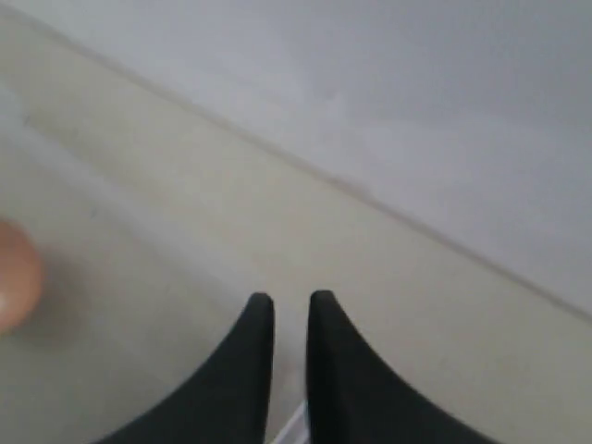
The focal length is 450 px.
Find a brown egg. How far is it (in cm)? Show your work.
Position in the image: (21, 267)
Edges: (21, 230), (21, 322)
Span in pixels = 322 - 230 = 92 px
Real span: about 3.7 cm
Depth = focal length * real span / span in pixels = 450 * 3.7 / 92 = 18.1 cm
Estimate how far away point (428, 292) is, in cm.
19.9
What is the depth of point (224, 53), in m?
0.200
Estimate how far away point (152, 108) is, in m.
0.261
